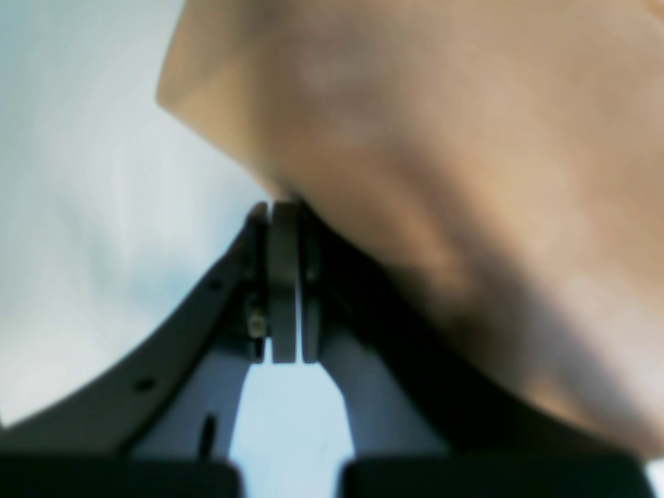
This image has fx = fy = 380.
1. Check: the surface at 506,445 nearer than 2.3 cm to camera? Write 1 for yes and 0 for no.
0
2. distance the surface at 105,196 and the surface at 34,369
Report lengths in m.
My estimate is 0.113 m.
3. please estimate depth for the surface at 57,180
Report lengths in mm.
About 181 mm.
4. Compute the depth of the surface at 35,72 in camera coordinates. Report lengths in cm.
Approximately 17.6 cm.
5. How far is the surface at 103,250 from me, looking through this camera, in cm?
Estimated at 18.1 cm.
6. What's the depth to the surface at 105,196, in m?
About 0.178 m.
